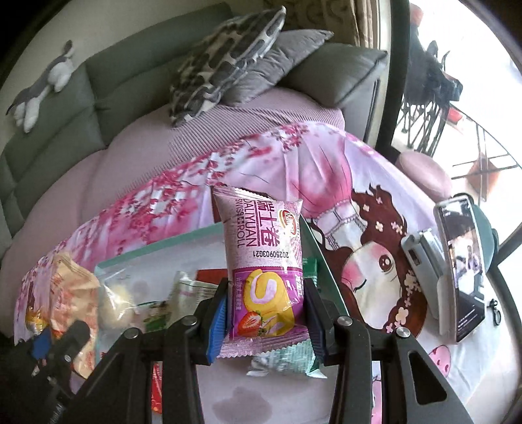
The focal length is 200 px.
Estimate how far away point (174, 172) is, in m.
0.342
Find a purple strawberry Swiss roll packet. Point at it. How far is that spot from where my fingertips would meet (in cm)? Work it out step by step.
Where the fingertips would meet: at (266, 285), depth ≈ 12.9 cm
Purple strawberry Swiss roll packet: at (261, 227), depth ≈ 10.9 cm
Ahead = object depth − fingertip depth = 10.9 − 12.9 = -2.0 cm
Right of the fingertips ≈ -0.3 cm
Down from the fingertips ≈ -3.8 cm
Distance = √(ahead² + right² + down²) = √((-2.0)² + (-0.3)² + (-3.8)²) = 4.3 cm
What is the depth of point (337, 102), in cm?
43.9
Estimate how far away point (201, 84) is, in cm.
38.8
